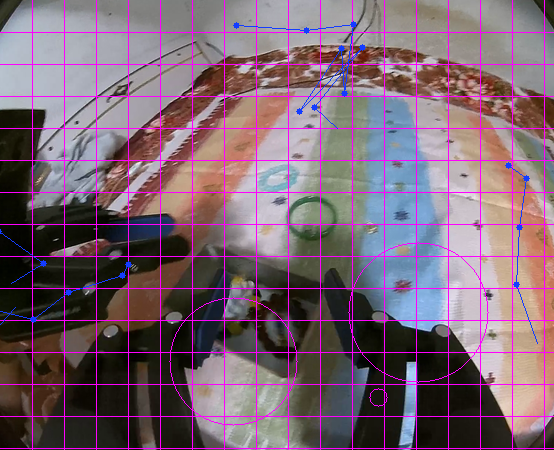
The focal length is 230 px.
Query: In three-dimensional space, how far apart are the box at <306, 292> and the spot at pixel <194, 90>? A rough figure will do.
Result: 1.01 meters
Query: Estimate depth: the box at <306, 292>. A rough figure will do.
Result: 0.22 meters
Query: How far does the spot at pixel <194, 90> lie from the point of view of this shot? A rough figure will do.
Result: 0.85 meters
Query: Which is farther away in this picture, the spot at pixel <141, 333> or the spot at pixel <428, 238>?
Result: the spot at pixel <428, 238>
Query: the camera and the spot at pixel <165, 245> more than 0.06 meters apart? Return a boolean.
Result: true
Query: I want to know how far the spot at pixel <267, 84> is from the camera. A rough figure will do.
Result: 0.72 meters
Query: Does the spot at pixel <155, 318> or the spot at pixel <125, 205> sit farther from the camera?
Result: the spot at pixel <125, 205>
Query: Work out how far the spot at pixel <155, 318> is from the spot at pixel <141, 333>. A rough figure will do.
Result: 0.24 meters
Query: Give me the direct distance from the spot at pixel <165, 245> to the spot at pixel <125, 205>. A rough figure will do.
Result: 0.42 meters
